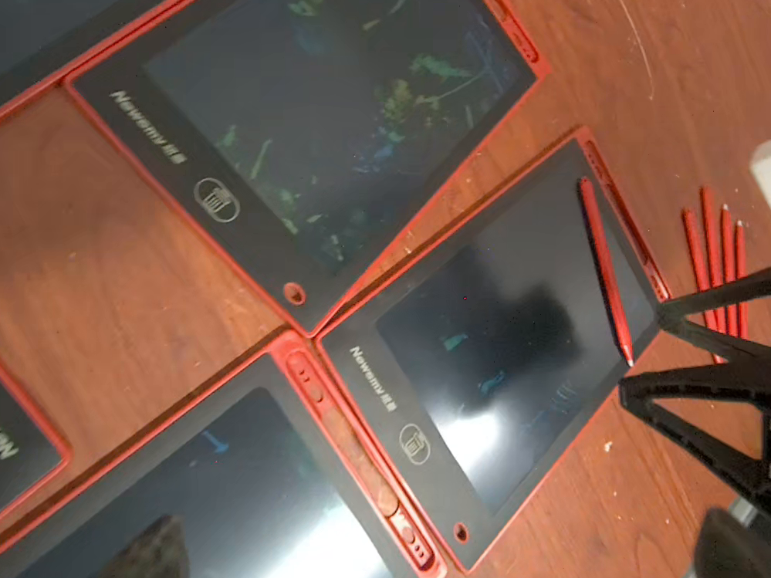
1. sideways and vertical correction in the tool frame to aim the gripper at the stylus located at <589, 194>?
right: 9.2 cm / down: 4.4 cm
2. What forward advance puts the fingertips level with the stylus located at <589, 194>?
approximately 24.7 cm
